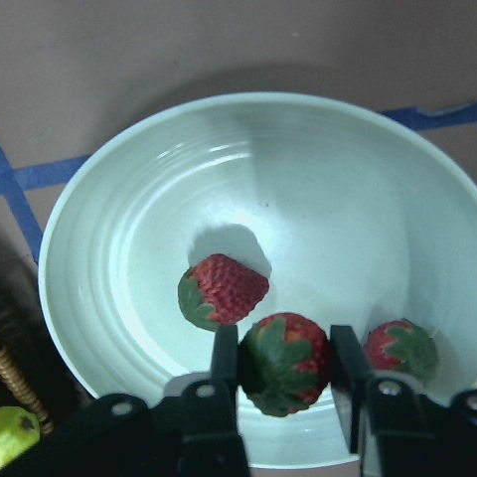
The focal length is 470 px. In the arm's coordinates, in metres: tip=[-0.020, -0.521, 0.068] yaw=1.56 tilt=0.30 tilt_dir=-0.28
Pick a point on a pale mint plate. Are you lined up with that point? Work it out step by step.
Pale mint plate: at (324, 199)
Going straight down, the gripper lands at: (285, 349)
Error right in the picture ~ 0.014 m
Error up in the picture ~ 0.033 m
Picture right, in the arm's axes = (cos(yaw), sin(yaw)) = (cos(1.56), sin(1.56)) = (0.011, 1.000)
Picture up, in the arm's axes = (-sin(yaw), cos(yaw)) = (-1.000, 0.011)
Move = error right * picture right + error up * picture up = 0.014 * (0.011, 1.000) + 0.033 * (-1.000, 0.011) = (-0.033, 0.014) m
New position = tip + move = (-0.020, -0.521) + (-0.033, 0.014) = (-0.053, -0.507) m
Distance to move = sqrt((-0.033)**2 + 0.014**2) = 0.036 m
Lined up (within 0.02 m)? 0.036 >= 0.02, so no
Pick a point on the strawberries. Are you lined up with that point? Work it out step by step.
Strawberries: at (283, 361)
Going straight down, the gripper lands at: (285, 349)
Error right in the picture ~ 0.000 m
Error up in the picture ~ 0.012 m (as if seen from straight overhead; perspective puts the point's pixel below the landing spot)
Picture right, in the arm's axes = (cos(yaw), sin(yaw)) = (cos(1.56), sin(1.56)) = (0.011, 1.000)
Picture up, in the arm's axes = (-sin(yaw), cos(yaw)) = (-1.000, 0.011)
Move = error right * picture right + error up * picture up = 0.000 * (0.011, 1.000) + 0.012 * (-1.000, 0.011) = (-0.012, 0.000) m
New position = tip + move = (-0.020, -0.521) + (-0.012, 0.000) = (-0.032, -0.521) m
Distance to move = sqrt((-0.012)**2 + 0.000**2) = 0.012 m
Lined up (within 0.02 m)? 0.012 < 0.02, so yes
